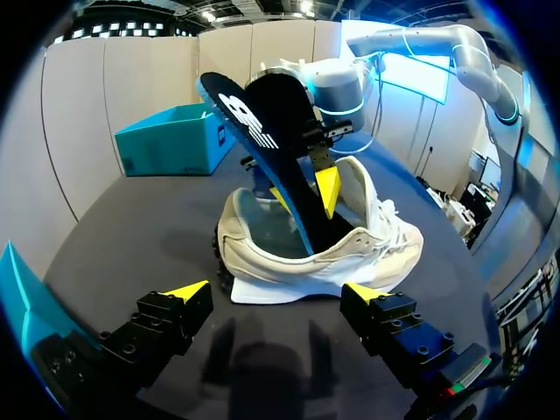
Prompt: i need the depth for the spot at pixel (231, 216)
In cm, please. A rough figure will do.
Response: 16 cm

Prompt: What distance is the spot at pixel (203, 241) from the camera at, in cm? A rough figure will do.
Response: 26 cm

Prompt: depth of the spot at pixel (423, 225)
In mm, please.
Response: 322 mm

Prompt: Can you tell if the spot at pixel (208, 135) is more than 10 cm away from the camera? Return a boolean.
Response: true

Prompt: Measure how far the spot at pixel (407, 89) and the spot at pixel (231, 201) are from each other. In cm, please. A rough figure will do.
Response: 187 cm

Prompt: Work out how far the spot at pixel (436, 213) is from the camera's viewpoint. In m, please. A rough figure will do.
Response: 0.36 m

